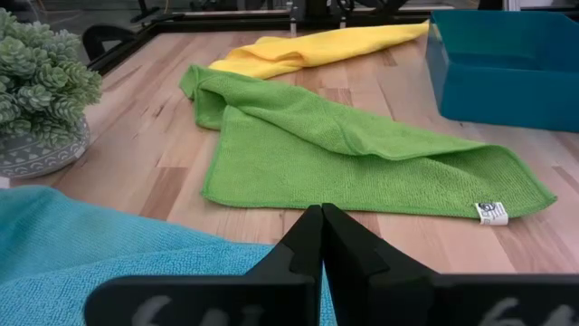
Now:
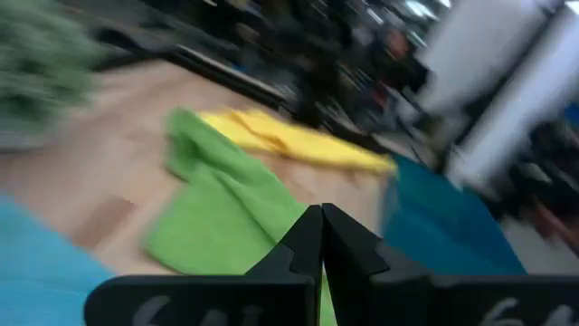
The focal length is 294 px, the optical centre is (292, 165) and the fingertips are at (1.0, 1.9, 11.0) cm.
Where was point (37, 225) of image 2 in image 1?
[110, 214]
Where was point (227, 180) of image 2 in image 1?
[257, 112]
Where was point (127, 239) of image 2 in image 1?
[189, 198]
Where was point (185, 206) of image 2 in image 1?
[227, 151]
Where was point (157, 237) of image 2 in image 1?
[212, 186]
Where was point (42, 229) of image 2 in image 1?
[115, 215]
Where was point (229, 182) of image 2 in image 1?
[259, 113]
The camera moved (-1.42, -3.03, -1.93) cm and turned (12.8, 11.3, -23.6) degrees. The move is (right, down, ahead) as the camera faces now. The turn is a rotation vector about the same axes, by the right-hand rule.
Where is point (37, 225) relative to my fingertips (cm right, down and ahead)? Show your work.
Match in image 1: (110, 214)
Lens distortion: small
Corrected for the turn = (110, 214) rotated by (-12.8, -11.3, 23.6) degrees = (-11, 188)
Disparity in x = -11 - 37 = -48 px
Pixels from centre = -11 - 292 = -303 px
Depth = (focal length · move right - pixels from centre · move ahead) / disparity = (294 · (-1.42) - (-303) · (-1.93)) / (-48) = (-417.48 - 584.79) / (-48) = -1002.27 / (-48) = 20.9 cm
Right of the camera ≈ -18.4 cm
Down from the camera ≈ 4.3 cm
From the fingertips = (right, down, depth) - fingertips = (-18.4, 4.3, 20.9) - (1.0, 1.9, 11.0) = (-19.4, 2.4, 9.9) cm
If I closed now, would that point be between the fingertips? no
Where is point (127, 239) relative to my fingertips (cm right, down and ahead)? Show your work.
Match in image 1: (189, 198)
Lens distortion: small
Corrected for the turn = (189, 198) rotated by (-12.8, -11.3, 23.6) degrees = (94, 208)
Disparity in x = 94 - 127 = -33 px
Pixels from centre = 94 - 292 = -198 px
Depth = (focal length · move right - pixels from centre · move ahead) / disparity = (294 · (-1.42) - (-198) · (-1.93)) / (-33) = (-417.48 - 382.14) / (-33) = -799.62 / (-33) = 24.2 cm
Right of the camera = (x - centre x) · depth / focal length = (127 - 292) · 24.2 / 294 = -13.6 cm
Down from the camera = (y - centre y) · depth / focal length = (239 - 165) · 24.2 / 294 = 6.1 cm
From the fingertips = (right, down, depth) - fingertips = (-13.6, 6.1, 24.2) - (1.0, 1.9, 11.0) = (-14.6, 4.2, 13.2) cm
If I closed now, would that point be between the fingertips? no
